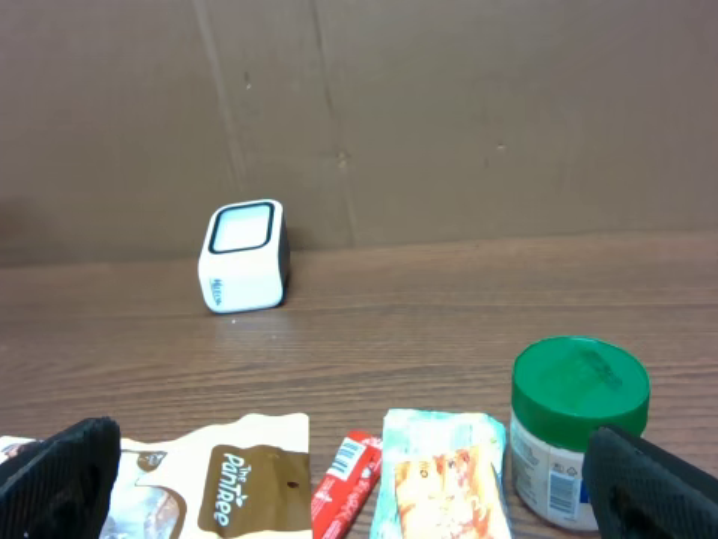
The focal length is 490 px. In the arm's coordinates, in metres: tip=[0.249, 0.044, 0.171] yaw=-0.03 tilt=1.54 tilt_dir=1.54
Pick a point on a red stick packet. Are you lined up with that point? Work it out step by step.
Red stick packet: at (347, 484)
Where the gripper would land, going straight down: below the picture
Error right in the picture ≈ -0.031 m
Error up in the picture ≈ 0.141 m
Picture right, in the arm's axes = (cos(yaw), sin(yaw)) = (cos(-0.03), sin(-0.03)) = (1.000, -0.030)
Picture up, in the arm's axes = (-sin(yaw), cos(yaw)) = (0.030, 1.000)
Move = error right * picture right + error up * picture up = -0.031 * (1.000, -0.030) + 0.141 * (0.030, 1.000) = (-0.027, 0.142) m
New position = tip + move = (0.249, 0.044) + (-0.027, 0.142) = (0.222, 0.186) m
Distance to move = sqrt((-0.027)^2 + 0.142^2) = 0.145 m
Lined up (within 0.02 m)? 0.145 >= 0.02, so no
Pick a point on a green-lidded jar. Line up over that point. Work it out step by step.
Green-lidded jar: at (579, 379)
Where the gripper would land, going straight down: below the picture
Error right in the picture ≈ 0.101 m
Error up in the picture ≈ 0.128 m
Picture right, in the arm's axes = (cos(yaw), sin(yaw)) = (cos(-0.03), sin(-0.03)) = (1.000, -0.030)
Picture up, in the arm's axes = (-sin(yaw), cos(yaw)) = (0.030, 1.000)
Move = error right * picture right + error up * picture up = 0.101 * (1.000, -0.030) + 0.128 * (0.030, 1.000) = (0.105, 0.125) m
New position = tip + move = (0.249, 0.044) + (0.105, 0.125) = (0.354, 0.169) m
Distance to move = sqrt(0.105^2 + 0.125^2) = 0.163 m
Lined up already (within 0.02 m)? 0.163 >= 0.02, so no
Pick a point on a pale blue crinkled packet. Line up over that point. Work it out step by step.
Pale blue crinkled packet: at (424, 433)
Where the gripper would land, going straight down: below the picture
Error right in the picture ≈ 0.020 m
Error up in the picture ≈ 0.160 m
Picture right, in the arm's axes = (cos(yaw), sin(yaw)) = (cos(-0.03), sin(-0.03)) = (1.000, -0.030)
Picture up, in the arm's axes = (-sin(yaw), cos(yaw)) = (0.030, 1.000)
Move = error right * picture right + error up * picture up = 0.020 * (1.000, -0.030) + 0.160 * (0.030, 1.000) = (0.025, 0.159) m
New position = tip + move = (0.249, 0.044) + (0.025, 0.159) = (0.274, 0.203) m
Distance to move = sqrt(0.025^2 + 0.159^2) = 0.161 m
Lined up already (within 0.02 m)? 0.161 >= 0.02, so no
